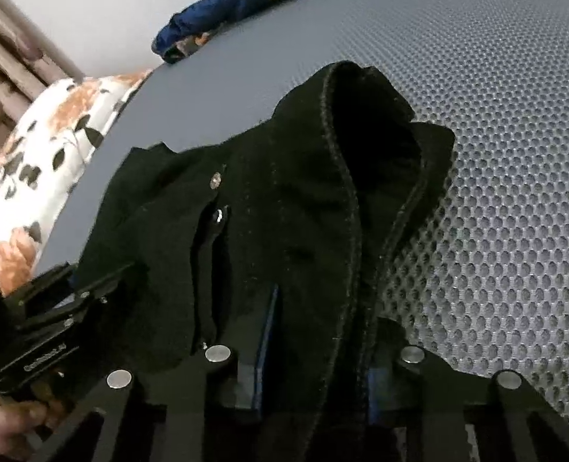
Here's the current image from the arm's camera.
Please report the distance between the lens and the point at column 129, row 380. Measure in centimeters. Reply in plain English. The point at column 129, row 380 appears at a camera distance of 6.9 centimetres.
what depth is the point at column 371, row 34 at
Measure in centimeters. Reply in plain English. The estimated depth of the point at column 371, row 34 from the camera is 23.3 centimetres.
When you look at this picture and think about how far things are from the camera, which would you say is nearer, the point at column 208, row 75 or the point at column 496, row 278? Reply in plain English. Comparing the point at column 208, row 75 with the point at column 496, row 278, the nearer to the camera is the point at column 496, row 278.
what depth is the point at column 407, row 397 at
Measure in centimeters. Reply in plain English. The point at column 407, row 397 has a depth from the camera of 6.5 centimetres.
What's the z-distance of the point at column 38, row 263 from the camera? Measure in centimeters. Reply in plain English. The point at column 38, row 263 lies at roughly 48.5 centimetres from the camera.
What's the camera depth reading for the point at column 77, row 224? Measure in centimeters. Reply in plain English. From the lens, the point at column 77, row 224 is about 40.7 centimetres away.
